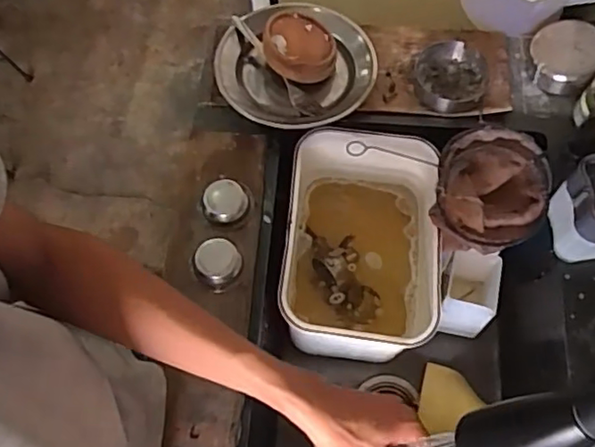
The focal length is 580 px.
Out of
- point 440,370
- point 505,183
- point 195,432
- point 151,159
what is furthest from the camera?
point 151,159

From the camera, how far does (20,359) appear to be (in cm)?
38.3

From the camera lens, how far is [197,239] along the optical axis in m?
0.734

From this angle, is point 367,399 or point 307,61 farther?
point 307,61

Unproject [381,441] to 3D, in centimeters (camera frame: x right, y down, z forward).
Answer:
(6.9, 17.8, 47.0)

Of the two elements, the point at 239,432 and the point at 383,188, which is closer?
the point at 239,432

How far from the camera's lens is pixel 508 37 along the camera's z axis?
2.768 ft

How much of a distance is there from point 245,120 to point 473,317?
400mm

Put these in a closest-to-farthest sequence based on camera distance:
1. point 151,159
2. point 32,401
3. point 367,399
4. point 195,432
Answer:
point 32,401 < point 367,399 < point 195,432 < point 151,159

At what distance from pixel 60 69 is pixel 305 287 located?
5.634ft

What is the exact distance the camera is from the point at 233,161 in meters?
0.755

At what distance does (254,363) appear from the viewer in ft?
1.569

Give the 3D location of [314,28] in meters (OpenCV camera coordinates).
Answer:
(0.024, -0.271, 0.822)

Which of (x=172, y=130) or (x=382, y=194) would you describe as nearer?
(x=382, y=194)

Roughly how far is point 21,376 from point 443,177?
0.543m

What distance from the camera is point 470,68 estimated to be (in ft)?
2.676

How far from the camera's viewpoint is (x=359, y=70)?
0.748 metres

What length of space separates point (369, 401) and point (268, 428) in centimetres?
47.1

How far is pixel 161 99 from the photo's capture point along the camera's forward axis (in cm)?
212.2

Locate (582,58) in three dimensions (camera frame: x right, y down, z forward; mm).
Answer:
(379, -219, 776)

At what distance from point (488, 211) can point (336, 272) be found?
0.768 feet

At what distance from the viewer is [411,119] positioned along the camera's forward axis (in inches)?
31.22

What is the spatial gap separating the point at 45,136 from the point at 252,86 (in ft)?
4.744
